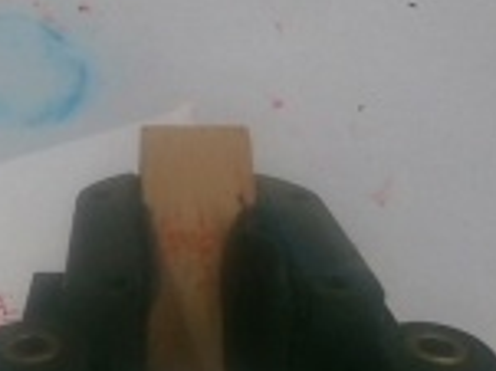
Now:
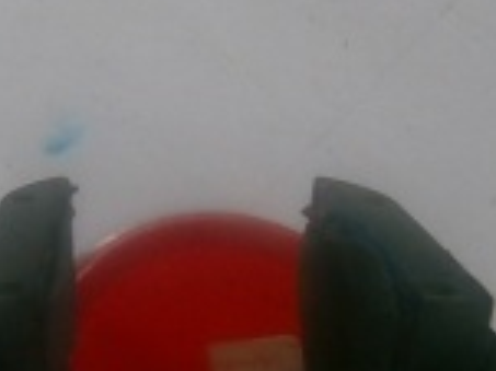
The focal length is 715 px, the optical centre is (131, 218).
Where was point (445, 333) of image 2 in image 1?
on the gripper
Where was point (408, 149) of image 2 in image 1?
out of view
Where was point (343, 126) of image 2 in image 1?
out of view
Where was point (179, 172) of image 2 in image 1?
out of view
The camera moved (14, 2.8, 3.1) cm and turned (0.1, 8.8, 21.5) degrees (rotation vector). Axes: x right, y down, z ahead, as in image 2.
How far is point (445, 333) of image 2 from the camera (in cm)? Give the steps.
In image 1: it moves with the camera, so can't triangulate
Depth by eye ≈ 7.3 cm
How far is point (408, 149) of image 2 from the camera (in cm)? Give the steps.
In image 1: out of view, so can't triangulate
Depth by eye ≈ 18.5 cm
